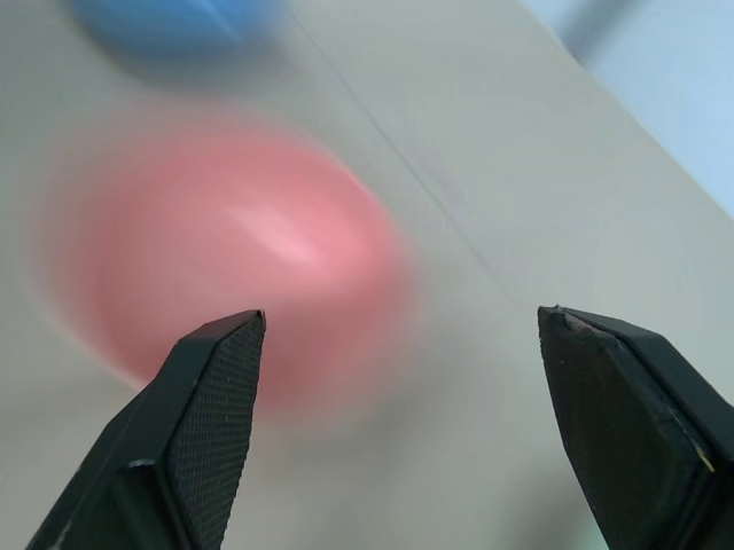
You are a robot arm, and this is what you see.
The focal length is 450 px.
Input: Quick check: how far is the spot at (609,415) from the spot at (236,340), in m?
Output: The distance is about 0.064 meters.
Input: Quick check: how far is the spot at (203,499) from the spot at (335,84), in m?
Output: The distance is about 0.310 meters.
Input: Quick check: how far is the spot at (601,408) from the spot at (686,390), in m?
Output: The distance is about 0.014 meters.
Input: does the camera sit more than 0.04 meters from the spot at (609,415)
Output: Yes
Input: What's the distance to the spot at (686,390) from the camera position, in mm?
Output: I'd estimate 63 millimeters.
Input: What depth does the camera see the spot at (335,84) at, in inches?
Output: About 12.8 inches from the camera.
